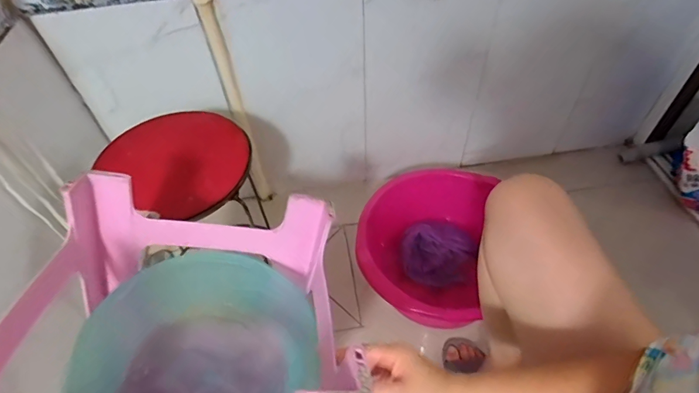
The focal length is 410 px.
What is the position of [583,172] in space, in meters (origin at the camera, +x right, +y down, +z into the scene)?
(0.751, -0.076, 1.324)

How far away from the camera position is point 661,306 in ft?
4.309

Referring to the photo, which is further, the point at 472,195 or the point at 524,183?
the point at 472,195

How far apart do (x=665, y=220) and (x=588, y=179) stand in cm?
24.1

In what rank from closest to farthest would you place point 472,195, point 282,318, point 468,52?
point 282,318 → point 472,195 → point 468,52

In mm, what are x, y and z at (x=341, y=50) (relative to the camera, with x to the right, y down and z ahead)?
(-19, -344, 971)

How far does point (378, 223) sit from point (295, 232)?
62.7 cm

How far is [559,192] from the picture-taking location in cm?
60.0

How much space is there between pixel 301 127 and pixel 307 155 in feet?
0.405

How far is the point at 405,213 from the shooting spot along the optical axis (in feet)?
3.779

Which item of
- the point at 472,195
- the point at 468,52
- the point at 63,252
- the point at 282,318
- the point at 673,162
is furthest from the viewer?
the point at 673,162

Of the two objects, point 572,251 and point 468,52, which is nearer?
point 572,251

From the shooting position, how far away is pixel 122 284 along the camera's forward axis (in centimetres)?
51.6

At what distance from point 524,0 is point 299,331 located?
1021 mm

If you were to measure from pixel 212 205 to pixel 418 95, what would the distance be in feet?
2.928

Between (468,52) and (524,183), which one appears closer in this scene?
(524,183)

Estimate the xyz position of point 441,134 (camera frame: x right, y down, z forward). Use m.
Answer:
(0.341, -0.230, 1.533)

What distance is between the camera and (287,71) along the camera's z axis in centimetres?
97.7

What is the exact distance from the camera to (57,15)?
0.815 m

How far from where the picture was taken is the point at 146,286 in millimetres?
526

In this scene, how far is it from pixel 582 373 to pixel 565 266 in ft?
0.770

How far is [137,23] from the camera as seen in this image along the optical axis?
0.850 m

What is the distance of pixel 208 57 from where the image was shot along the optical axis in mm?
924
